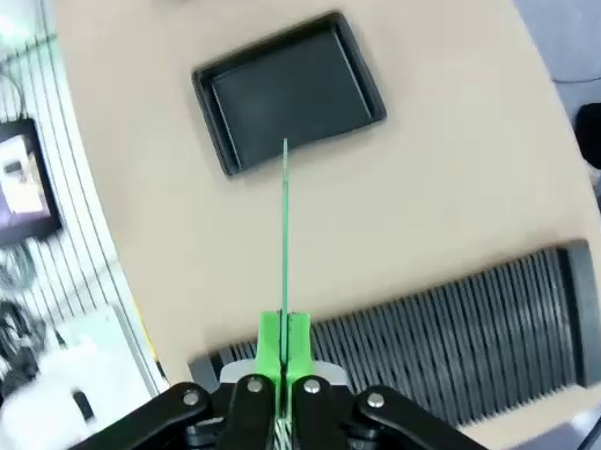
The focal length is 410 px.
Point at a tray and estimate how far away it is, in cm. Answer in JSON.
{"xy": [299, 86], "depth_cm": 46.7}
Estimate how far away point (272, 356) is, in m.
0.123
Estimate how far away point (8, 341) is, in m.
0.727
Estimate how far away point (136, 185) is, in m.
0.517
